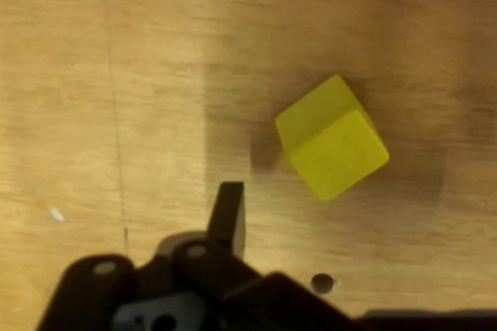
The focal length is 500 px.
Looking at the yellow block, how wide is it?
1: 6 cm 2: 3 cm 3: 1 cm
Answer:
2: 3 cm
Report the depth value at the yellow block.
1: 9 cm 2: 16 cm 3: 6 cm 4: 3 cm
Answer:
2: 16 cm
